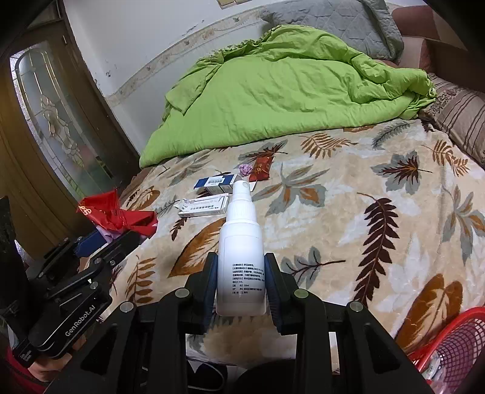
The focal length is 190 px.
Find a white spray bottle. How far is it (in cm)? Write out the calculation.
Pixel: (241, 252)
Edge pixels: (218, 247), (263, 247)
Apparent span = 263 − 218 = 45 px
Physical span ≈ 2.8 cm
Depth = focal length × physical span ÷ apparent span = 190 × 2.8 ÷ 45 = 11.8 cm
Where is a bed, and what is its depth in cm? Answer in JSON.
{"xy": [364, 242], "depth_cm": 20.8}
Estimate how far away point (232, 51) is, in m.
0.598
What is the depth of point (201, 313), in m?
0.071
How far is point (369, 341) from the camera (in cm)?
4.5
